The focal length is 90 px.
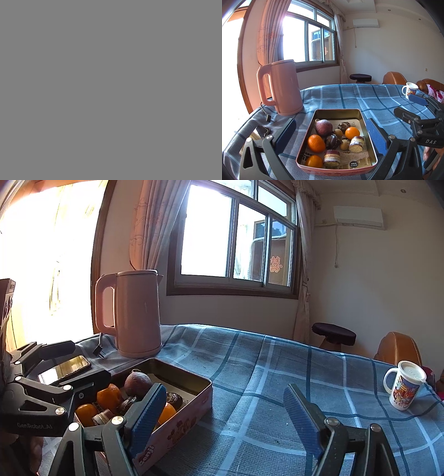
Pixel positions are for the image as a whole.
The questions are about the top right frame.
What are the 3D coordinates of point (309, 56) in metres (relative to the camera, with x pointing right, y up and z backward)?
(-0.404, 0.730, -1.486)

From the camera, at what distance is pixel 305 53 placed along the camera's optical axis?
135.3 centimetres

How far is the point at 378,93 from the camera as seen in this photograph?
45.2 centimetres

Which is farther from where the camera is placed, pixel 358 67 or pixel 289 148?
pixel 358 67

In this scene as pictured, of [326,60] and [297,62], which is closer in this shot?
[297,62]

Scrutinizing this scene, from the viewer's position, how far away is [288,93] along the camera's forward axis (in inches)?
12.54

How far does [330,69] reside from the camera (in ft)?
6.69

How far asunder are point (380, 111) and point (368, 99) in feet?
0.36

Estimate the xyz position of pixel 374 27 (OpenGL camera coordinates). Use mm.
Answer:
(1318, 2014, -1694)

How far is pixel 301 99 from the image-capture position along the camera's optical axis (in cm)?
38.0

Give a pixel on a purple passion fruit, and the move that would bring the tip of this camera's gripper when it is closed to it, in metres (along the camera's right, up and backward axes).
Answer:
(323, 127), offset (-0.016, -0.048, -0.071)

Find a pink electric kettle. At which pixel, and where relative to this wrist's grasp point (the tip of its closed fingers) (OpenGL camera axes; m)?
(283, 88), offset (-0.187, 0.059, -0.170)

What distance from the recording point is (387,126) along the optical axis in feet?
0.75

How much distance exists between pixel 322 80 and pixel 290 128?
68.62 inches

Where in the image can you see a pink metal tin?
(367, 131)

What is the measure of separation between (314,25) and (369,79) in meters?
1.84

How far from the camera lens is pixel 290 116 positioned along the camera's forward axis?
1.032 feet

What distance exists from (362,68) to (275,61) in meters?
2.32

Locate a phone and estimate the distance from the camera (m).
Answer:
(262,131), 0.203 m

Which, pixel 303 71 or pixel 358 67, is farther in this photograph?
pixel 358 67

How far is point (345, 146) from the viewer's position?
16.7cm
